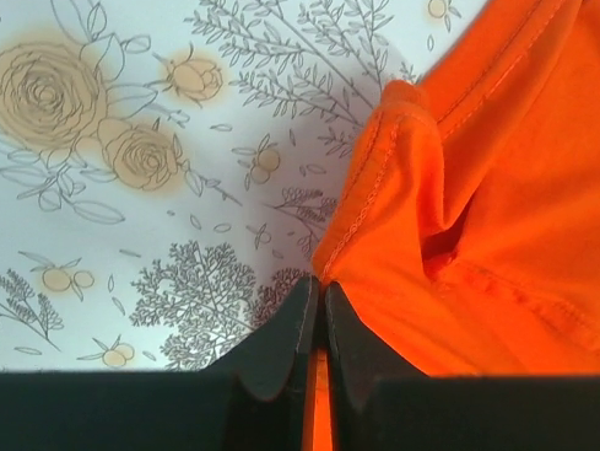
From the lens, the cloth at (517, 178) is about 233 millimeters away.
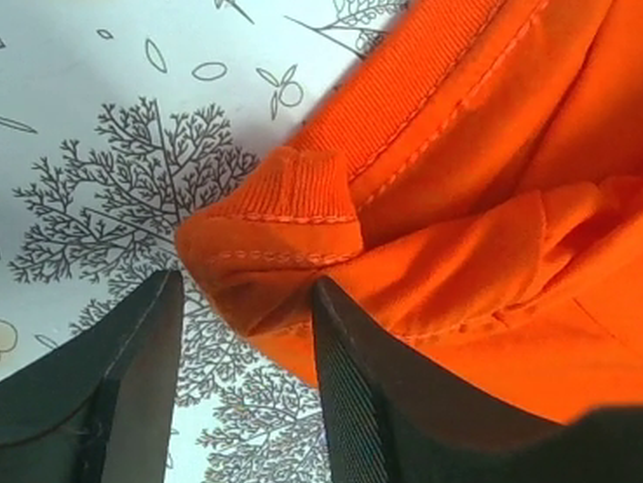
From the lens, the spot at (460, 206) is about 176 millimeters away.
